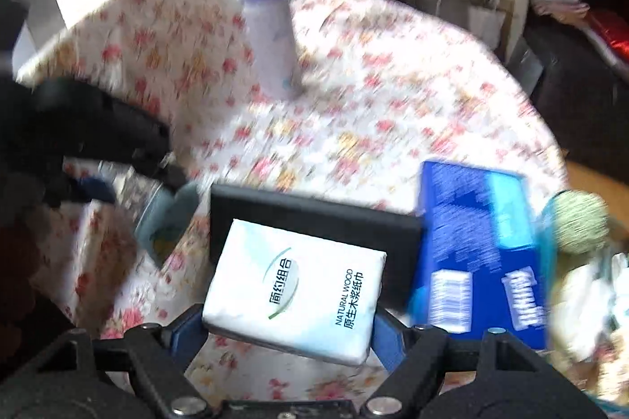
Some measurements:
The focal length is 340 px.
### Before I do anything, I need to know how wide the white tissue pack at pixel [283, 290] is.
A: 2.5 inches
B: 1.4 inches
A

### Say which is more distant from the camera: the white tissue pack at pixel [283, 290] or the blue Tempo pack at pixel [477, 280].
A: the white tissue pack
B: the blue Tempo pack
B

